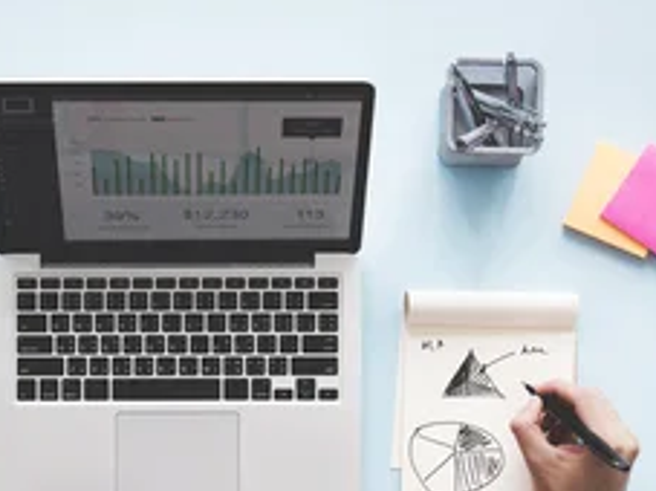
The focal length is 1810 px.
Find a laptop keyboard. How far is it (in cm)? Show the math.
Location: (177, 339)
Endpoints: (15, 339), (339, 339)
Size in the image = 339 - 15 = 324 px
Physical size ≈ 26.7 cm
Distance from the camera = focal length * physical size / size in the image = 1810 * 26.7 / 324 = 149.2 cm
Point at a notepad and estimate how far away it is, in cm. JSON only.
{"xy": [475, 423], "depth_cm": 151.3}
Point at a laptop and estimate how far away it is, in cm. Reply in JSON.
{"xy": [174, 293], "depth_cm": 149.8}
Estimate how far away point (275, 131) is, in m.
1.41
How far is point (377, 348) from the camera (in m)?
1.52
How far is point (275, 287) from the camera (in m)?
1.50
